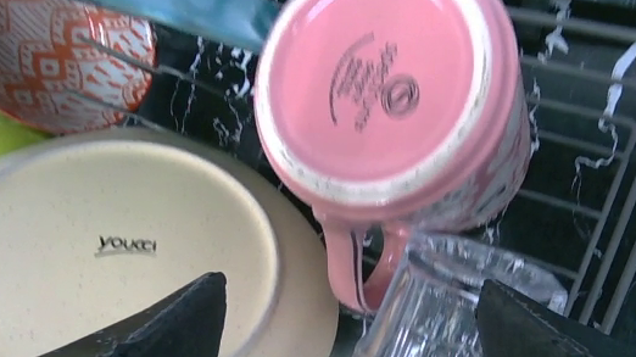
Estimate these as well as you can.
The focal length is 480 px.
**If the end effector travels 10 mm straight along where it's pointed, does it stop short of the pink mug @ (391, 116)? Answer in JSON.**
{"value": true}

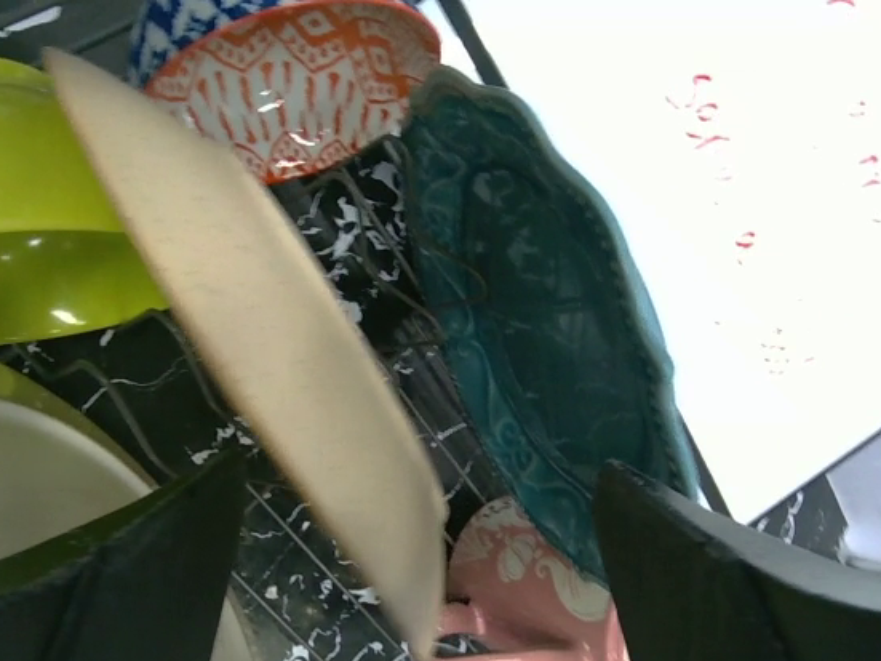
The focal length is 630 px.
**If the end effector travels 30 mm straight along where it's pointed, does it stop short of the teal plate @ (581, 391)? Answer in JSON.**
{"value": true}

